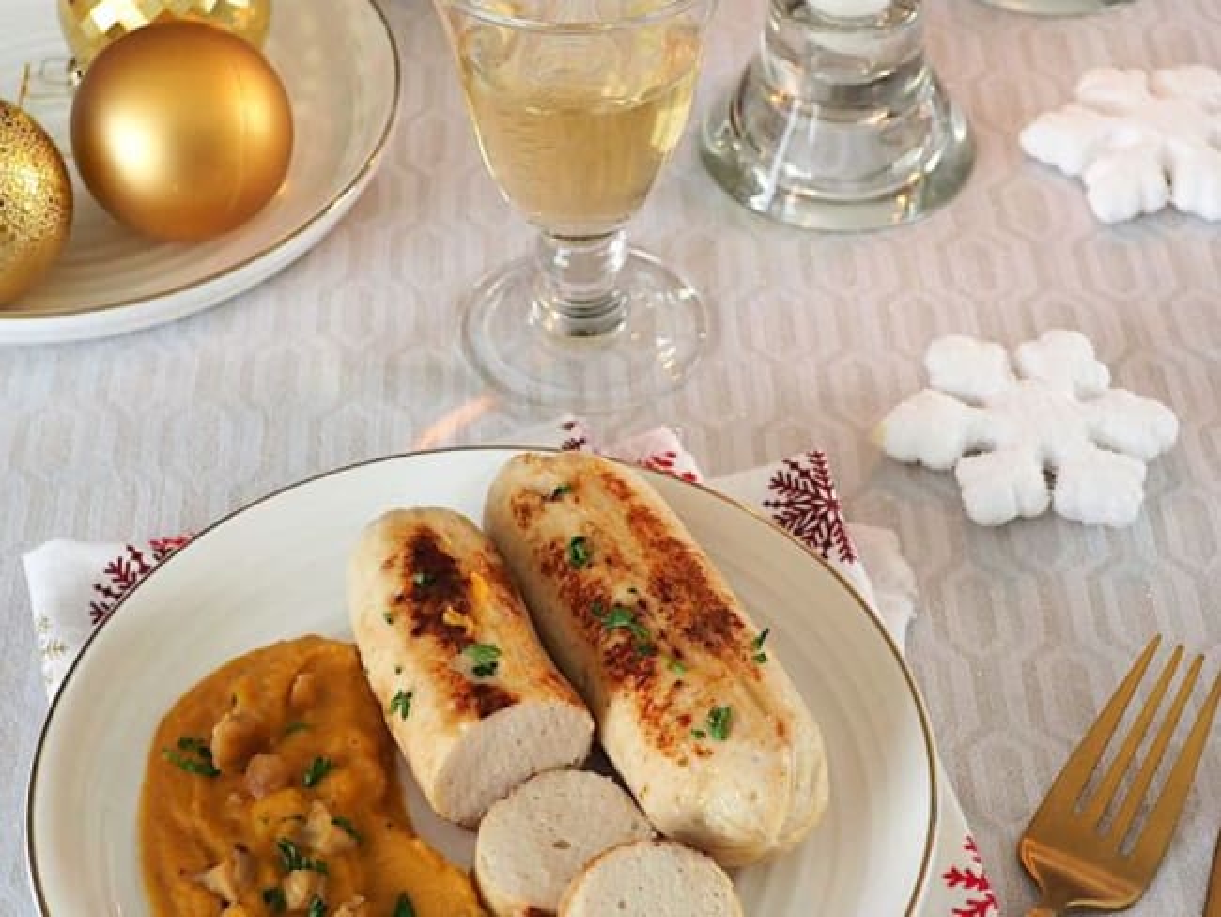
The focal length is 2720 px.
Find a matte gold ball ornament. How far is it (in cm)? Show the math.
Pixel: (181, 130)
Edge pixels: (76, 94), (286, 168)
Size in pixels = sqrt((286 - 76)^2 + (168 - 94)^2) = 223 px
Real size: about 6.0 cm
Distance = focal length * real size / size in pixels = 2720 * 6.0 / 223 = 73.2 cm
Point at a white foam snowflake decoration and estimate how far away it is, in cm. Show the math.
Pixel: (1032, 429)
Edge pixels: (896, 406), (1163, 451)
Size in pixels = sqrt((1163 - 896)^2 + (451 - 406)^2) = 271 px
Real size: about 7.0 cm
Distance = focal length * real size / size in pixels = 2720 * 7.0 / 271 = 70.3 cm
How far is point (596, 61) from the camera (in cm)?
67.0
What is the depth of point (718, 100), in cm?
82.5
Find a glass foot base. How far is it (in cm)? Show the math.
Pixel: (831, 196)
Edge pixels: (705, 166), (966, 179)
Size in pixels = sqrt((966 - 705)^2 + (179 - 166)^2) = 261 px
Real size: about 7.6 cm
Distance = focal length * real size / size in pixels = 2720 * 7.6 / 261 = 79.2 cm
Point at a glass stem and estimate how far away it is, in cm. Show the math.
Pixel: (579, 284)
Edge pixels: (571, 337), (587, 237)
Size in pixels = sqrt((587 - 571)^2 + (337 - 237)^2) = 101 px
Real size: about 2.8 cm
Distance = focal length * real size / size in pixels = 2720 * 2.8 / 101 = 75.4 cm
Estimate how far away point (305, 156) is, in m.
0.78
